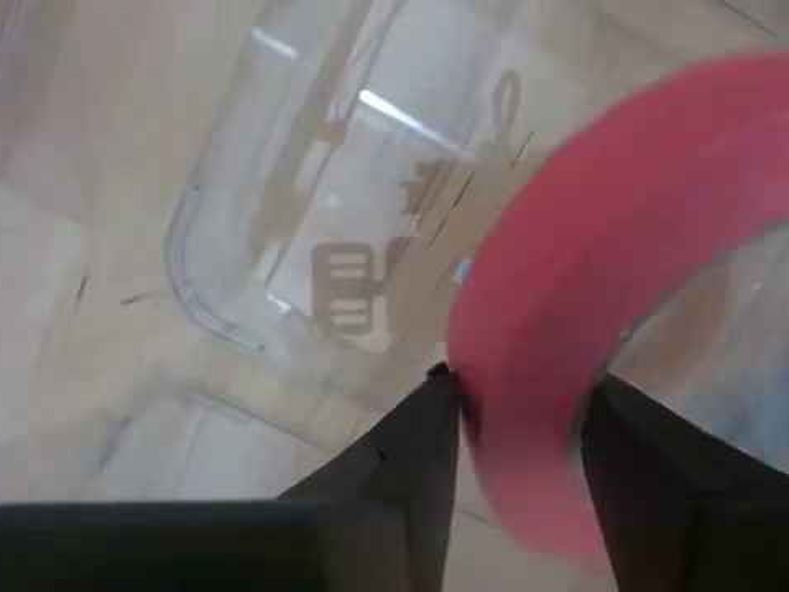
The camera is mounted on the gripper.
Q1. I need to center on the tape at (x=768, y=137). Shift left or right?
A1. right

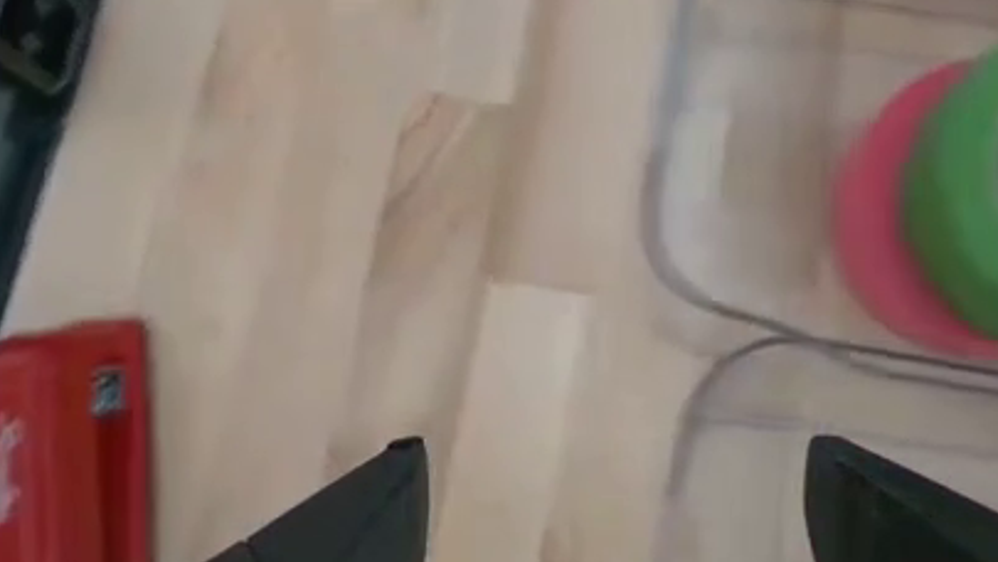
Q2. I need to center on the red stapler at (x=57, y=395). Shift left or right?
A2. left

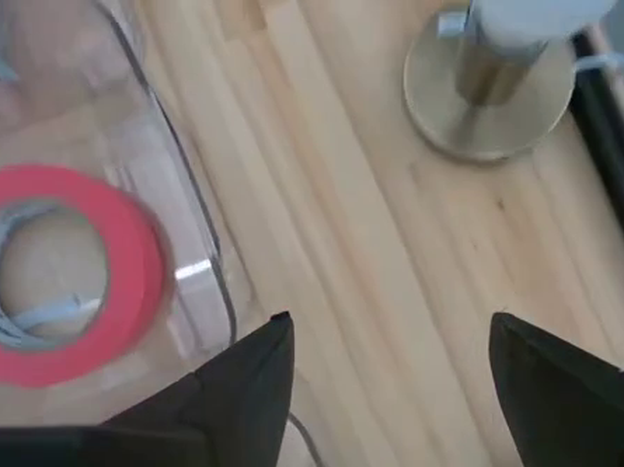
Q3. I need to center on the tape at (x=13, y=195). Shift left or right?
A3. left

